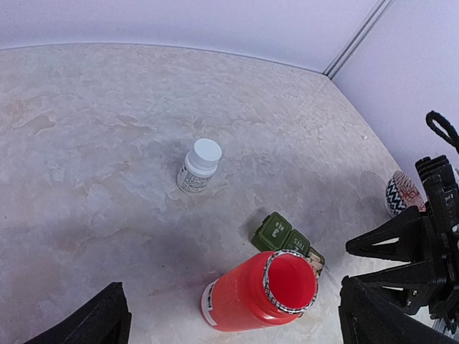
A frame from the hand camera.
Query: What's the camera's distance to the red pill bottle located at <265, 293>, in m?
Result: 0.132 m
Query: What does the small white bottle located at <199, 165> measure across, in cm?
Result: 3.2 cm
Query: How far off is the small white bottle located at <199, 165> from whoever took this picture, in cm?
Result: 23.8 cm
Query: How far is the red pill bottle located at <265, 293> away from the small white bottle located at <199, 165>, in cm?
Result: 14.0 cm
